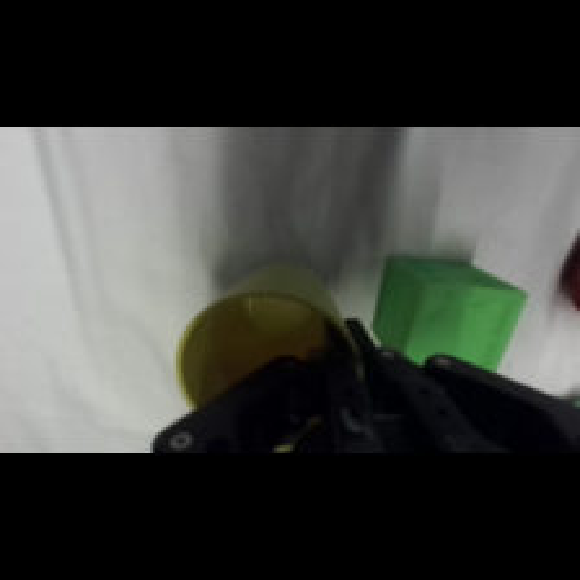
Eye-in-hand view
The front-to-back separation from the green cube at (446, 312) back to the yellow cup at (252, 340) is 1.1 in.
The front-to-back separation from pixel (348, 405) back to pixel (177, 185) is 3.8 in.
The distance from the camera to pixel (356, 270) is 8.0 in.
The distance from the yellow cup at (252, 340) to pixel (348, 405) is 4.4 in.
